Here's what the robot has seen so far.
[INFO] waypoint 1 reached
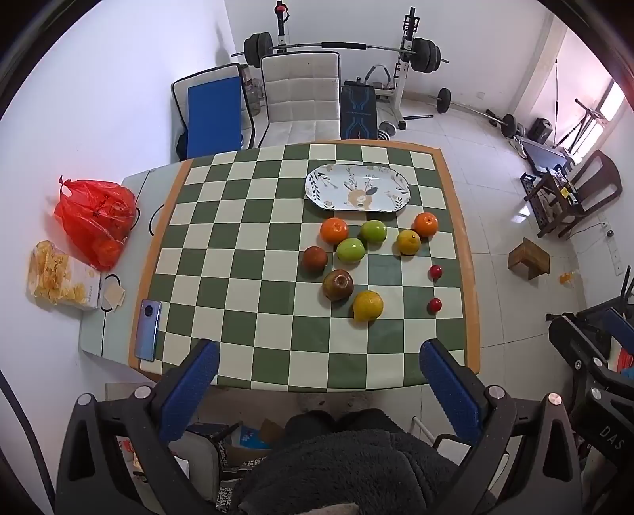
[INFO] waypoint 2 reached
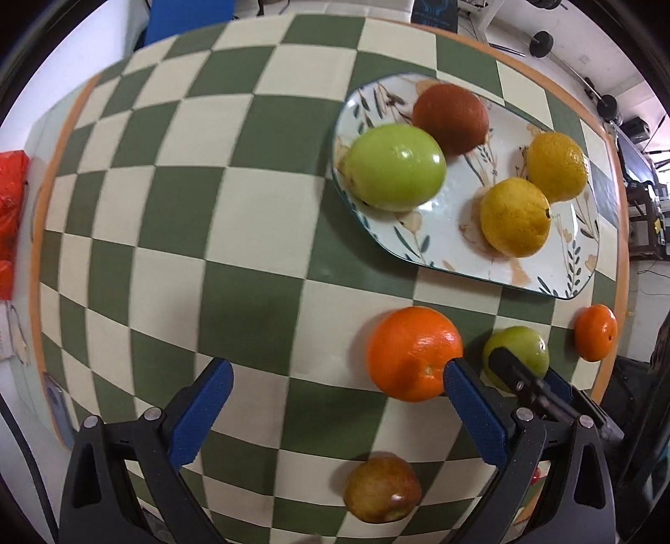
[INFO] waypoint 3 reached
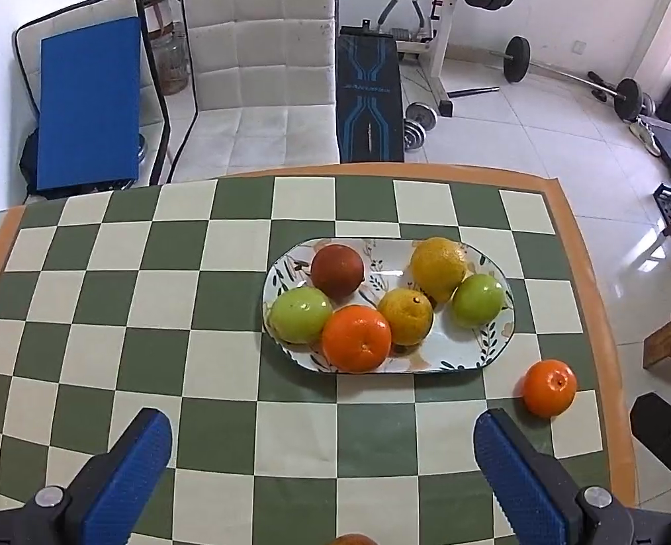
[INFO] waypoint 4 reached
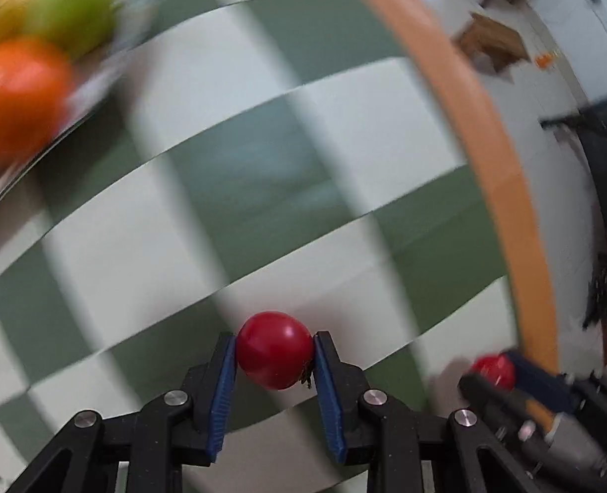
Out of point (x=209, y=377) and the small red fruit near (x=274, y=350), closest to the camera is point (x=209, y=377).
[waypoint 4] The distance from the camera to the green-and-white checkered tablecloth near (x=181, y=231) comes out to one hundred forty-nine millimetres.
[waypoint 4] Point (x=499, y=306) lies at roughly one hundred seventy-nine millimetres from the camera.
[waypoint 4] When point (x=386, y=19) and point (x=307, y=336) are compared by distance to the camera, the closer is point (x=307, y=336).
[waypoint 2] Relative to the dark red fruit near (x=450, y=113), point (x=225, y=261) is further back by fifty-seven millimetres.
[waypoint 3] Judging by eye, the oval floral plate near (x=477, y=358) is four hundred four millimetres from the camera.
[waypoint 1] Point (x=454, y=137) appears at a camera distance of one thousand seven hundred sixty-eight millimetres.
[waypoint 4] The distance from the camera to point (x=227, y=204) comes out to one hundred fifty-two millimetres.
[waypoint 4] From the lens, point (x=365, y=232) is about one hundred sixty-three millimetres away.
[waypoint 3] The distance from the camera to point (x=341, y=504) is three hundred forty-two millimetres.
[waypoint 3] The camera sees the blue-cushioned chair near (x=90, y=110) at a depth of eight hundred thirty-one millimetres.
